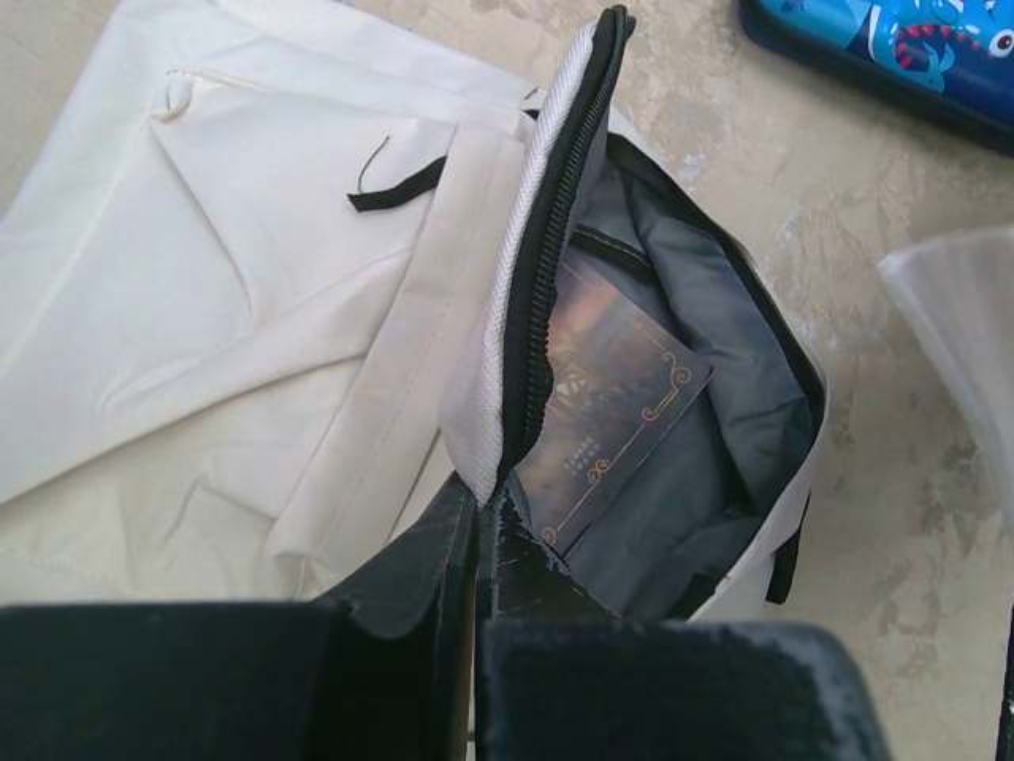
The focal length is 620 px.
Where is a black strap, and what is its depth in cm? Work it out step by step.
Location: (423, 181)
Endpoints: (355, 208), (440, 173)
Size in the image = √((440 - 355)² + (208 - 173)²) = 92 px
True size ≈ 4.3 cm
Distance from the camera = focal length · true size / size in the image = 620 · 4.3 / 92 = 29.0 cm
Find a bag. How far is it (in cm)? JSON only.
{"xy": [287, 230], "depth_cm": 27.8}
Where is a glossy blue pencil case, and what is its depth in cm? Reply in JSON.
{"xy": [935, 56], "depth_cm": 33.5}
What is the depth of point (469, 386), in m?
0.126
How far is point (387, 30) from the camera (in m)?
0.332
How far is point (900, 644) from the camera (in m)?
0.315
